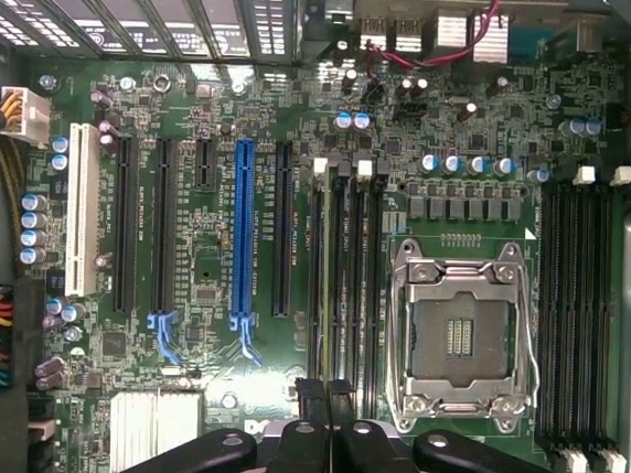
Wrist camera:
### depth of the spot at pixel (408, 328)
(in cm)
23.2cm

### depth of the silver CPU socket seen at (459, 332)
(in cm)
23.5cm

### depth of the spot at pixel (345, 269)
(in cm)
23.2cm

